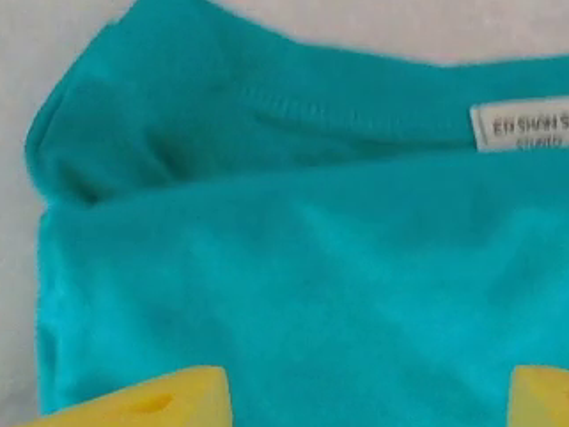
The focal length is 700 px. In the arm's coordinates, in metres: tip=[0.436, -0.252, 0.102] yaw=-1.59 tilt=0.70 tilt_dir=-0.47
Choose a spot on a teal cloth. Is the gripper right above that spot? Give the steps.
Teal cloth: pixel (277, 209)
Where the gripper would land: (284, 355)
Gap right in the image: about -0.003 m
Gap up in the image: about 0.029 m
Image right, in the arm's axes = (cos(yaw), sin(yaw)) = (cos(-1.59), sin(-1.59)) = (-0.019, -1.000)
Image up, in the arm's axes = (-sin(yaw), cos(yaw)) = (1.000, -0.019)
Move = gap right * image right + gap up * image up = -0.003 * (-0.019, -1.000) + 0.029 * (1.000, -0.019) = (0.029, 0.002) m
New position = tip + move = (0.436, -0.252) + (0.029, 0.002) = (0.465, -0.250) m
Length of the move = sqrt(0.029^2 + 0.002^2) = 0.029 m
Lined up (within 0.02 m)? 0.029 >= 0.02, so no
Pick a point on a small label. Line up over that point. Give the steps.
Small label: pixel (553, 121)
Where the gripper would land: (284, 355)
Gap right in the image: about 0.081 m
Gap up in the image: about 0.056 m
Image right, in the arm's axes = (cos(yaw), sin(yaw)) = (cos(-1.59), sin(-1.59)) = (-0.019, -1.000)
Image up, in the arm's axes = (-sin(yaw), cos(yaw)) = (1.000, -0.019)
Move = gap right * image right + gap up * image up = 0.081 * (-0.019, -1.000) + 0.056 * (1.000, -0.019) = (0.054, -0.082) m
New position = tip + move = (0.436, -0.252) + (0.054, -0.082) = (0.490, -0.334) m
Length of the move = sqrt(0.054^2 + (-0.082)^2) = 0.098 m
Lined up already (within 0.02 m)? 0.098 >= 0.02, so no
